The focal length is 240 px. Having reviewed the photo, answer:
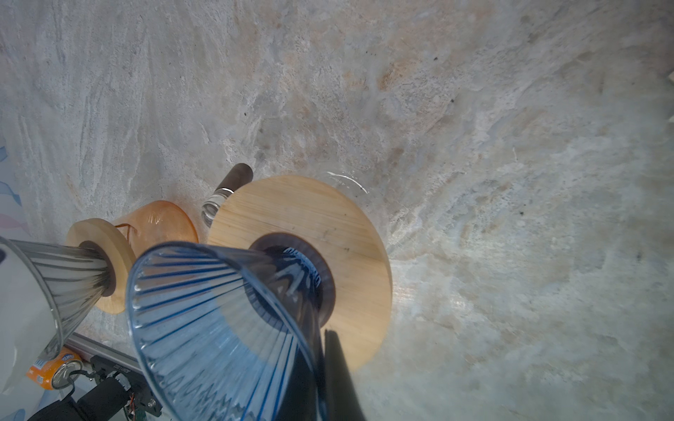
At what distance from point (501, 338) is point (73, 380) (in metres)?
0.790

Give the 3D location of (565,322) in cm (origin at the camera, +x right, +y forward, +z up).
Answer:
(20.8, 19.8, -8.8)

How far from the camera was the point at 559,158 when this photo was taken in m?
0.177

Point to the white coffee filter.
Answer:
(22, 309)

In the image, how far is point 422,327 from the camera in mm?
243

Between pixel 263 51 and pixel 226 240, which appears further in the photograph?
pixel 263 51

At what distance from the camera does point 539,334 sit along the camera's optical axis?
0.677 feet

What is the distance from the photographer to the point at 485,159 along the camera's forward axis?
194mm

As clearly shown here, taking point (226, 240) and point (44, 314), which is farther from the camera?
point (44, 314)

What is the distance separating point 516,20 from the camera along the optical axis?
170 millimetres

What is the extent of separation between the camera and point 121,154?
34.8cm

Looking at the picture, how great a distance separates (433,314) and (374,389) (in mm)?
120

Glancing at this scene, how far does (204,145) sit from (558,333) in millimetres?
397

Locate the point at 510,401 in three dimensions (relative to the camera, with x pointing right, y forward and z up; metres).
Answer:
(0.185, 0.227, -0.172)

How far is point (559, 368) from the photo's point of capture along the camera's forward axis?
0.206m

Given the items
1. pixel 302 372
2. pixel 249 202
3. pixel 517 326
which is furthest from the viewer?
pixel 517 326

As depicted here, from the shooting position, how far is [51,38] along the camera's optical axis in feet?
1.145

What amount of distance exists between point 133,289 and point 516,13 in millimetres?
283
